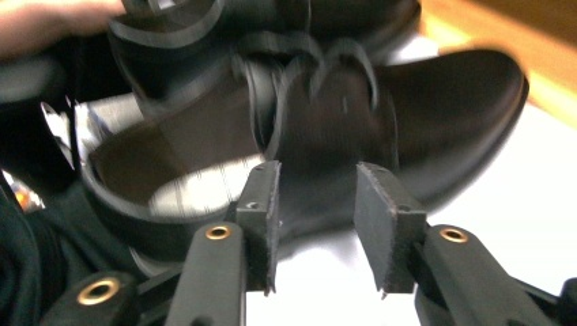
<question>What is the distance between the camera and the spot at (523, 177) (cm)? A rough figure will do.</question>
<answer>19</answer>
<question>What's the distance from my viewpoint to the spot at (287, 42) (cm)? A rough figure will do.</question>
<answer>23</answer>
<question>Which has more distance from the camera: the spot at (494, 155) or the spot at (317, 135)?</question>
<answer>spot at (494, 155)</answer>
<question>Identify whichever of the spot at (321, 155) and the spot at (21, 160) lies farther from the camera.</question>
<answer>spot at (21, 160)</answer>
